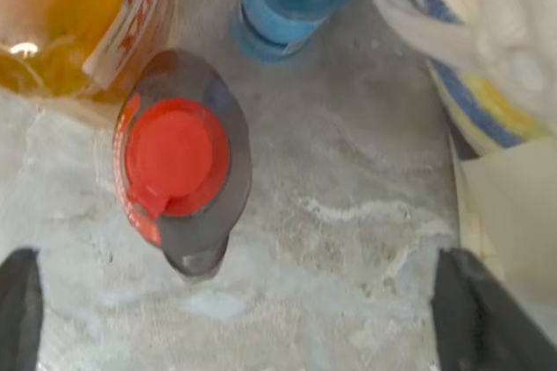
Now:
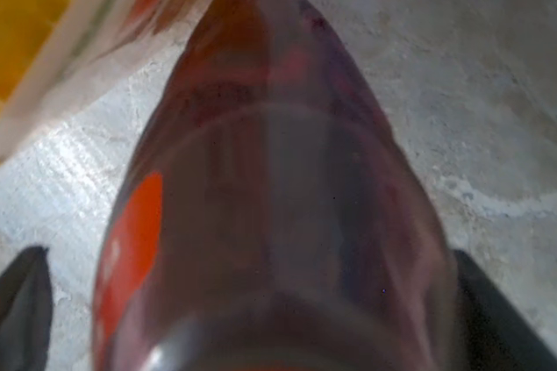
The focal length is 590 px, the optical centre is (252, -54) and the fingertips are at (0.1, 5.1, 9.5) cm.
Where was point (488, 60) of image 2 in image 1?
[322, 120]
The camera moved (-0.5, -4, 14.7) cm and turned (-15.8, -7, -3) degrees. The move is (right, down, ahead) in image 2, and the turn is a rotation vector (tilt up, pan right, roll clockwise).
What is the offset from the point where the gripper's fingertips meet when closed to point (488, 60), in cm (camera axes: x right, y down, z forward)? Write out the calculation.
Same point in image 1: (322, 120)
Lens distortion: small, but non-square pixels can throw off triangulation
Estimated depth ≈ 22.8 cm
Right of the camera ≈ 9.2 cm
Down from the camera ≈ 4.1 cm
From the fingertips = (right, down, depth) − fingertips = (9.2, 4.1, 22.8) − (0.1, 5.1, 9.5) = (9.1, -1.0, 13.3) cm
Between the fingers? no
